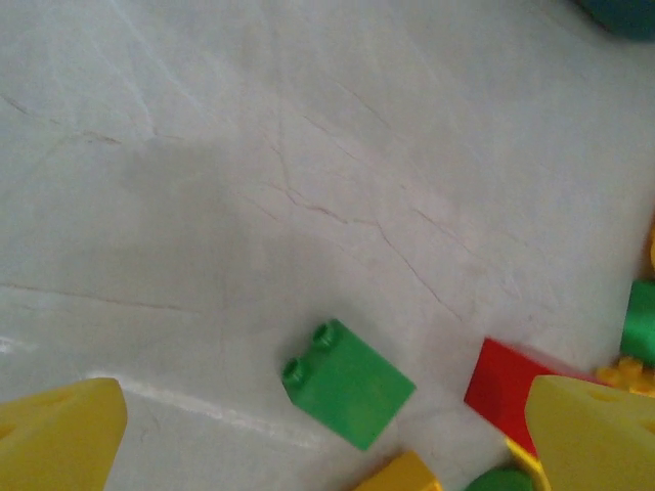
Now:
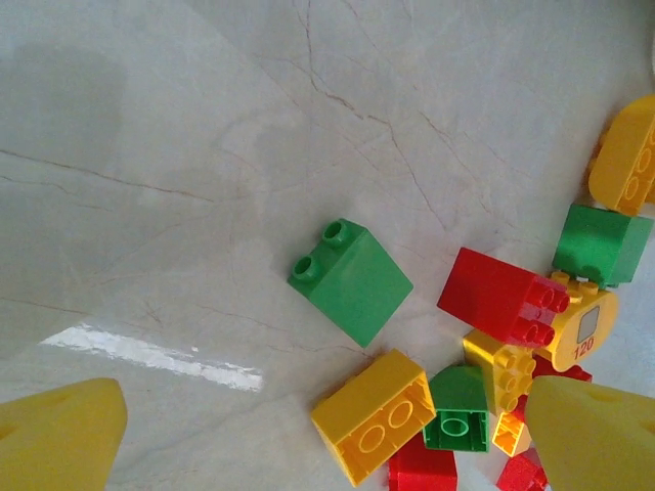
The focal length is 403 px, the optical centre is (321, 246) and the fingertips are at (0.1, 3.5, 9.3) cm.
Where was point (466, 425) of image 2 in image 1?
out of view
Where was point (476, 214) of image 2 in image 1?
[499, 300]
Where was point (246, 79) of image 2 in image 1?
[222, 204]
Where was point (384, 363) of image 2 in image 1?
[396, 467]
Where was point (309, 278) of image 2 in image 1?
[297, 382]
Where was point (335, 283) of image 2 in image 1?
[323, 387]
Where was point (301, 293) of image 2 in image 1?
[289, 396]
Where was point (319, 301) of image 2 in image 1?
[308, 405]
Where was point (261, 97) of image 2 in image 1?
[239, 218]
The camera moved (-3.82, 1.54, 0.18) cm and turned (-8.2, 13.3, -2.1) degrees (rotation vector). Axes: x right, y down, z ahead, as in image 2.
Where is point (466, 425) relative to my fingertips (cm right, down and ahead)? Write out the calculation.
In image 1: out of view, so can't triangulate
Depth ≈ 19.6 cm
Right of the camera = (x − centre x) × depth ÷ focal length = (466 − 321) × 19.6 ÷ 403 = 7.1 cm
Down from the camera = (y − centre y) × depth ÷ focal length = (425 − 246) × 19.6 ÷ 403 = 8.7 cm
From the fingertips = (right, down, depth) − fingertips = (7.1, 8.7, 19.6) − (0.1, 3.5, 9.3) = (7.0, 5.2, 10.3) cm
Between the fingers? no
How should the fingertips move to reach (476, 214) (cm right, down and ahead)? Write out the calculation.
In image 1: (499, 300)
Lens distortion: small
With the camera's turn undone = (499, 300) rotated by (8.2, -13.3, 2.1) degrees = (394, 244)
Disparity in x = 394 − 476 = -82 px
Pixels from centre = 394 − 321 = 73 px
Depth = (focal length × move right − pixels from centre × move ahead) ÷ disparity = (403 × (-3.82) − 73 × 0.18) ÷ (-82) = (-1539.46 − 13.14) ÷ (-82) = -1552.6 ÷ (-82) = 18.9 cm
Right of the camera = (x − centre x) × depth ÷ focal length = (476 − 321) × 18.9 ÷ 403 = 7.3 cm
Down from the camera = (y − centre y) × depth ÷ focal length = (214 − 246) × 18.9 ÷ 403 = -1.5 cm
From the fingertips = (right, down, depth) − fingertips = (7.3, -1.5, 18.9) − (0.1, 3.5, 9.3) = (7.2, -5.0, 9.6) cm
Between the fingers? no
